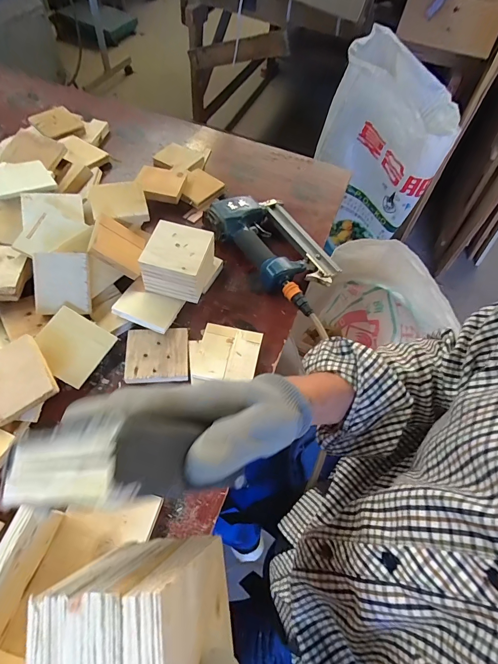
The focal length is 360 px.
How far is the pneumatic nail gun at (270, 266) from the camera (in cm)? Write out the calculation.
Edges: (211, 204), (313, 312)
Actual size: about 27.1 cm
Apparent size = sqrt((313 - 211)^2 + (312 - 204)^2) = 149 px
Depth = focal length * actual size / apparent size = 360 * 27.1 / 149 = 65.5 cm
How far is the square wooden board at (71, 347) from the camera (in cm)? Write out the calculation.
Edges: (93, 322), (52, 374)
Actual size: about 9.6 cm
Apparent size = sqrt((93 - 52)^2 + (374 - 322)^2) = 66 px
Depth = focal length * actual size / apparent size = 360 * 9.6 / 66 = 52.4 cm
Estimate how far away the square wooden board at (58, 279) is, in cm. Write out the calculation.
Edges: (53, 251), (53, 315)
Actual size: about 9.3 cm
Apparent size = 315 - 251 = 64 px
Depth = focal length * actual size / apparent size = 360 * 9.3 / 64 = 52.3 cm
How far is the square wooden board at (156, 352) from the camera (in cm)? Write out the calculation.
Edges: (124, 356), (188, 356)
Actual size: about 9.5 cm
Apparent size = 188 - 124 = 64 px
Depth = focal length * actual size / apparent size = 360 * 9.5 / 64 = 53.4 cm
